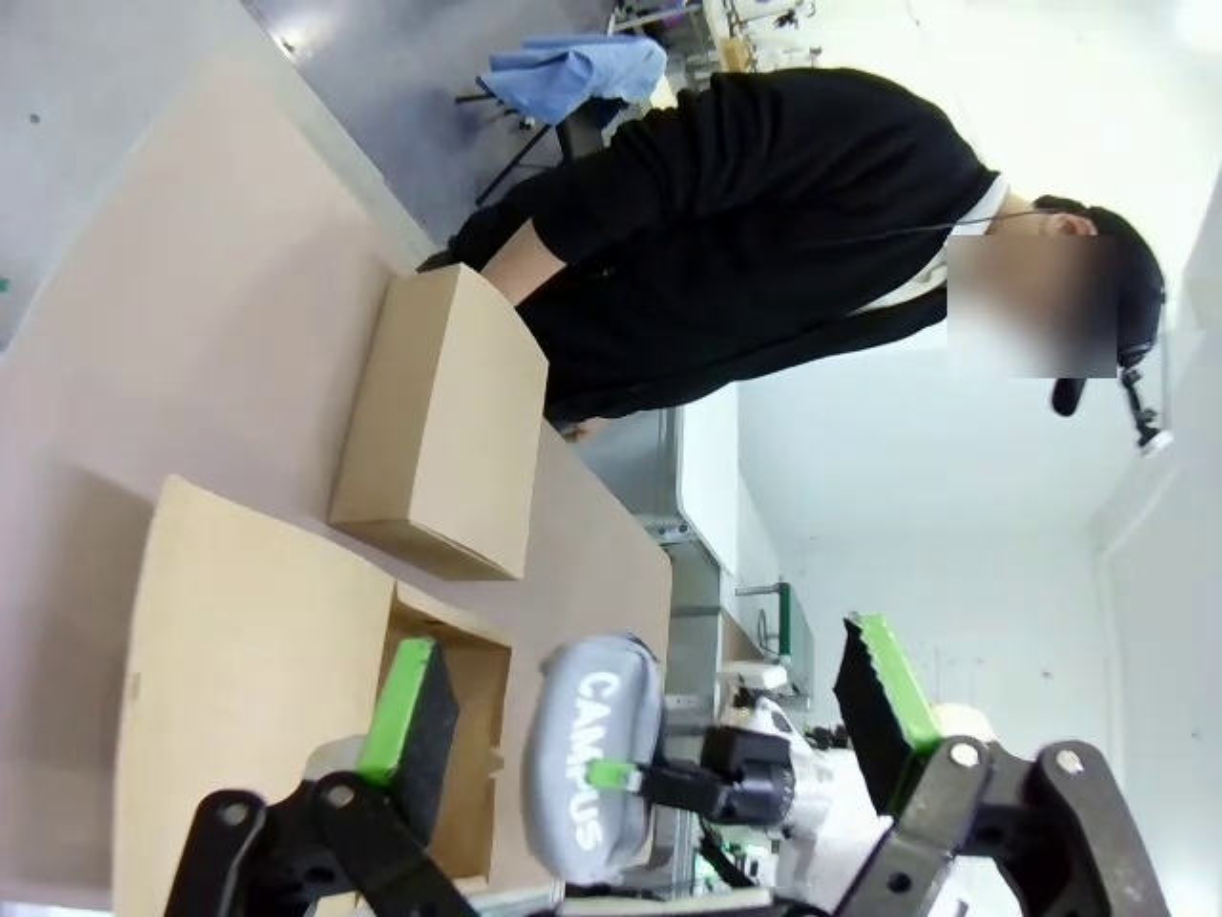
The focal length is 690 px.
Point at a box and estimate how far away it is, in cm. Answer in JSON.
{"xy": [434, 486], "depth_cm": 53.2}
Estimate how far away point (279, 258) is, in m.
0.498
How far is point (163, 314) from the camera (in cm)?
39.4
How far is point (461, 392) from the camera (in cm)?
57.4
